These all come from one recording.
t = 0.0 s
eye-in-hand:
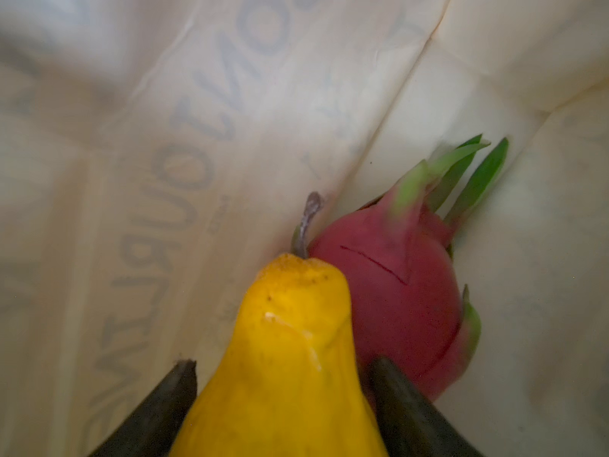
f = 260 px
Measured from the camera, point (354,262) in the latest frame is one hundred five millimetres away.
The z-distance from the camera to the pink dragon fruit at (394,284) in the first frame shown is one hundred one millimetres.
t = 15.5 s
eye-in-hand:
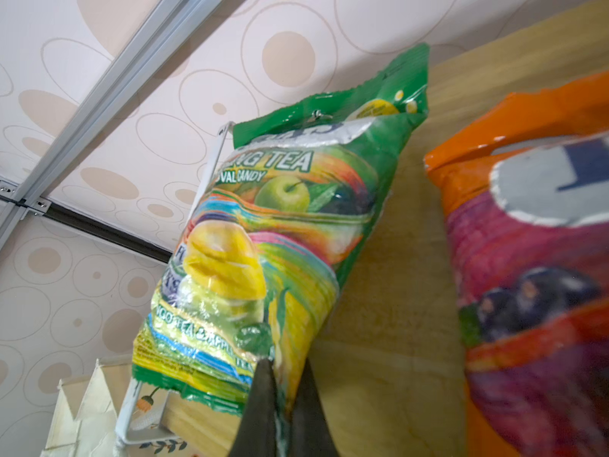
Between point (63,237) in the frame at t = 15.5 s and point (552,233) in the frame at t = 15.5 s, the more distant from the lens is point (63,237) in the frame at t = 15.5 s.
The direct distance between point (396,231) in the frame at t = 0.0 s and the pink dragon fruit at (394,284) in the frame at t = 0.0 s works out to twenty-one millimetres.
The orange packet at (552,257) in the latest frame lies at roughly sixty-two millimetres from the camera.
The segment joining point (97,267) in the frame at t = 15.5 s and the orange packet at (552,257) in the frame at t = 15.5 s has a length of eight hundred forty-six millimetres.
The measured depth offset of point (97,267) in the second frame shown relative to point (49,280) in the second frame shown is eighty-eight millimetres.
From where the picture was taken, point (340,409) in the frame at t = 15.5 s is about one hundred millimetres away.
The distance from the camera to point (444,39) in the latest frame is two hundred fifty-two millimetres.
